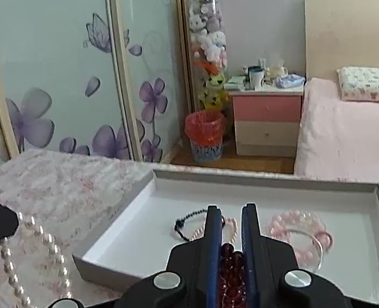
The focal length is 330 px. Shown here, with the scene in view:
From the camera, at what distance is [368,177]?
3.199ft

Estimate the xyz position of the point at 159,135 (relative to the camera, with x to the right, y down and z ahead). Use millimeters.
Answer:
(-193, -117, 2081)

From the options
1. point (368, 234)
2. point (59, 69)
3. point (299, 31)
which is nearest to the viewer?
point (368, 234)

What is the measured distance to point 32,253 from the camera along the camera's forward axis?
15.15 inches

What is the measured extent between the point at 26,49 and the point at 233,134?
1503 mm

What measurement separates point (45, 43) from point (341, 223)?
48.37 inches

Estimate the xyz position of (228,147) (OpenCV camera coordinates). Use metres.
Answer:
(0.269, -0.044, 2.274)

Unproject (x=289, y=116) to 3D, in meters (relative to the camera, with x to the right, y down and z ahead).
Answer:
(0.604, -0.227, 1.941)

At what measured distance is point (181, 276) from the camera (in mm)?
81

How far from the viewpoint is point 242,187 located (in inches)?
17.58

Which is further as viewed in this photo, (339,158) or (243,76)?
(243,76)

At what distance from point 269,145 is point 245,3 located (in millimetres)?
988

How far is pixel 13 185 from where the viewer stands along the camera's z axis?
562 millimetres

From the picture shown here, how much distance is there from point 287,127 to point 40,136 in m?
1.419

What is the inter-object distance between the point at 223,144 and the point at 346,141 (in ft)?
3.728

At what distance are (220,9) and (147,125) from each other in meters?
0.965

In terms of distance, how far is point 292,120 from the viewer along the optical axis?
6.380 feet

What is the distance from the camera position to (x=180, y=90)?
2.345 meters

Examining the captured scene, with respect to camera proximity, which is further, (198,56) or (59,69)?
(198,56)

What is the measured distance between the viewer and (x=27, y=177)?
589 millimetres

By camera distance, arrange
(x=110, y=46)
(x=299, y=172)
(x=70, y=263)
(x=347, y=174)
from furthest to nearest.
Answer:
(x=110, y=46) > (x=299, y=172) > (x=347, y=174) > (x=70, y=263)

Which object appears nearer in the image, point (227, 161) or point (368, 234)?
point (368, 234)

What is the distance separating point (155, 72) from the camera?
1989 millimetres
